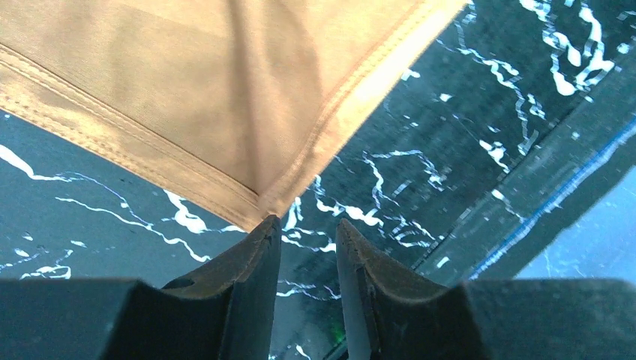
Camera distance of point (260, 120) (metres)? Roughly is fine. 0.18 m
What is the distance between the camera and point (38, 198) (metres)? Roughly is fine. 0.17 m
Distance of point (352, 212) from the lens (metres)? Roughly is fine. 0.23 m
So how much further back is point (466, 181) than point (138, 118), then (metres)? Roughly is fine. 0.09 m
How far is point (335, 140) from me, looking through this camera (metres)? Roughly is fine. 0.19 m
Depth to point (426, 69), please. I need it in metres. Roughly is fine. 0.19 m
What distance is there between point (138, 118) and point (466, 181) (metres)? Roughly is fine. 0.23 m
